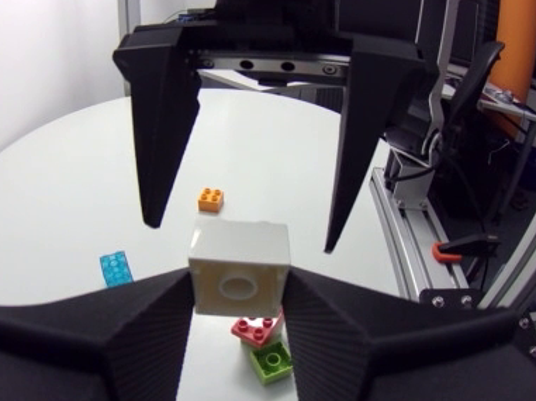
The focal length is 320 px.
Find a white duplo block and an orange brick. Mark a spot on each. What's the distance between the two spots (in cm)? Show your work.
White duplo block: pixel (239, 255), depth ≈ 9.6 cm
Orange brick: pixel (211, 197), depth ≈ 47.3 cm
Offset in the image plane ≈ 3.7 cm
Depth offset = 47.3 − 9.6 = 37.7 cm
Straight-line distance = √(offset in the image plane² + depth offset²) = √(3.7² + 37.7²) = 37.9 cm
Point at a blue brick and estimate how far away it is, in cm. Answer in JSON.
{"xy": [114, 262], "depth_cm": 33.5}
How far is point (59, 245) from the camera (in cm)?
40.7
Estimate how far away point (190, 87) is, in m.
0.15
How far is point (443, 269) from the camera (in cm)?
31.4
